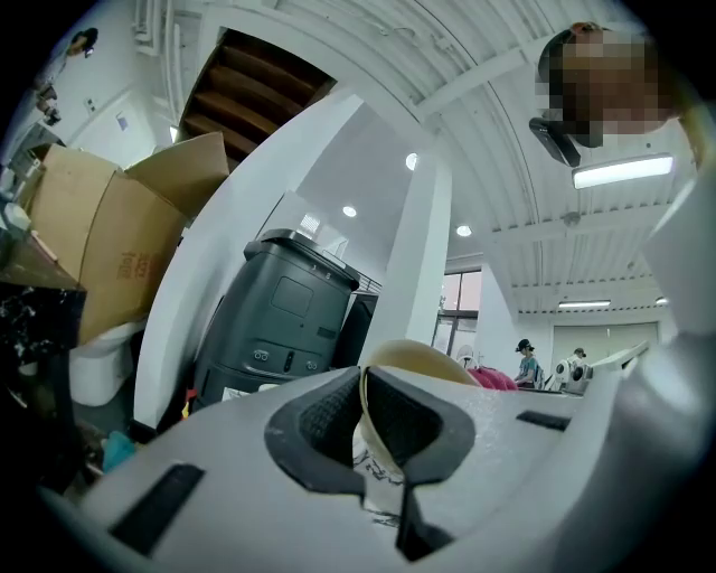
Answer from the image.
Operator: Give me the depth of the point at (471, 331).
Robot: 424.8 centimetres.
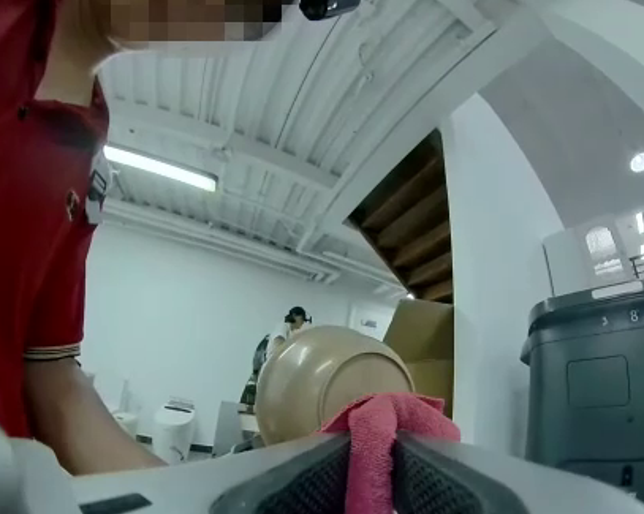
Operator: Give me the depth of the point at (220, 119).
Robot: 204.1 centimetres.
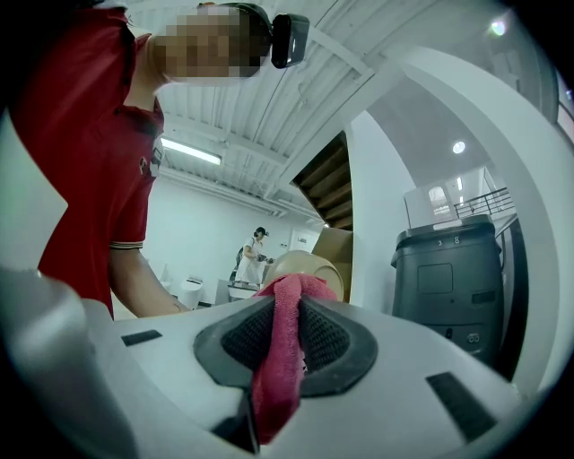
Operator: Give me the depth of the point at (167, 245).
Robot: 250.4 centimetres.
